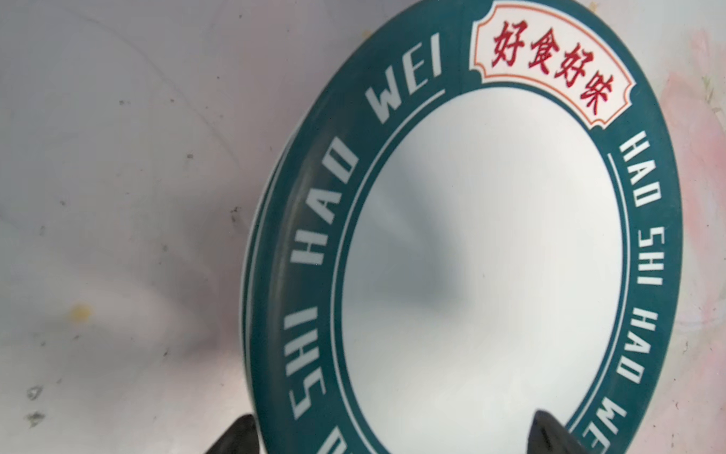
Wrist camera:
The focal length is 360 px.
Looking at this photo, what's the depth of the spot at (123, 437), in centimetres? No need to be exact. The z-distance from the camera to the spot at (123, 437) is 11 cm.
distance camera the spot at (330, 60)
Measure in centimetres. No need to be exact. Measured from the camera, the spot at (330, 60) is 12 cm away.
Say the depth of the spot at (492, 150). Measure in centimetres. No need to be exact. The spot at (492, 150) is at a depth of 13 cm.
what depth is the spot at (438, 98) at
Measure in centimetres. No need to be exact. From where the picture was taken, the spot at (438, 98) is about 11 cm away.
